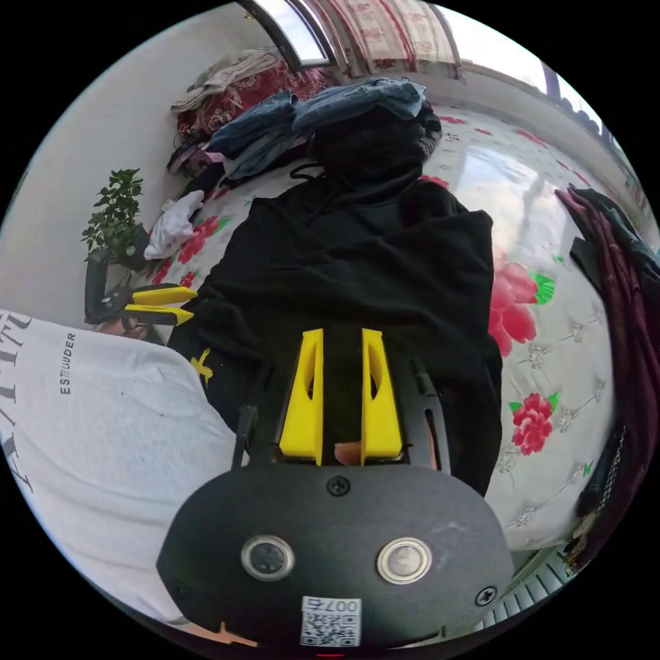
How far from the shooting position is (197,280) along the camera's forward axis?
0.453 m

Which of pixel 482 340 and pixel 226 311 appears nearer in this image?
pixel 482 340

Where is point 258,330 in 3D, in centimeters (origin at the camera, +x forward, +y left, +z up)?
(29.7, 11.1, 1.0)

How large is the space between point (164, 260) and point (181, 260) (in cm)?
20.2

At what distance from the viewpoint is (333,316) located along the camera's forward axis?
0.897 feet

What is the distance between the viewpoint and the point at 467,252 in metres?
0.226

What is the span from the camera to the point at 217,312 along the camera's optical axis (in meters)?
0.318

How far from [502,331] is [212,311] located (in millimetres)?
474

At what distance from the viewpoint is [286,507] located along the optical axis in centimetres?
3.9

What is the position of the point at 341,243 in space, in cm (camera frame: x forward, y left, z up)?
(31.3, -2.3, 16.1)

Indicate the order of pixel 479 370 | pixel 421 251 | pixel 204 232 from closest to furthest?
pixel 479 370
pixel 421 251
pixel 204 232

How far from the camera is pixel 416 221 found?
0.906 feet

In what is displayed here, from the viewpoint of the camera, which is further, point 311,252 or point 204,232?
point 204,232

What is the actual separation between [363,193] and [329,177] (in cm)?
12.5

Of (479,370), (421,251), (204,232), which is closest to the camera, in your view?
(479,370)

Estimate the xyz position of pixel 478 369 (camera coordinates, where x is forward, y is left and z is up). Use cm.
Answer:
(19.0, -18.2, -4.0)

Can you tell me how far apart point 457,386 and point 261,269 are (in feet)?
1.177

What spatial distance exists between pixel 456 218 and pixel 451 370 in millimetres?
235

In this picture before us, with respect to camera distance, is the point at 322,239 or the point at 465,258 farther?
the point at 322,239

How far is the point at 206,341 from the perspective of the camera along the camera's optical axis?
319 mm

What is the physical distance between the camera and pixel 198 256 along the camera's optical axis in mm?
499

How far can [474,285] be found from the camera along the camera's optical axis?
0.213 metres

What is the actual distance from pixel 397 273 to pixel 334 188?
26.9cm
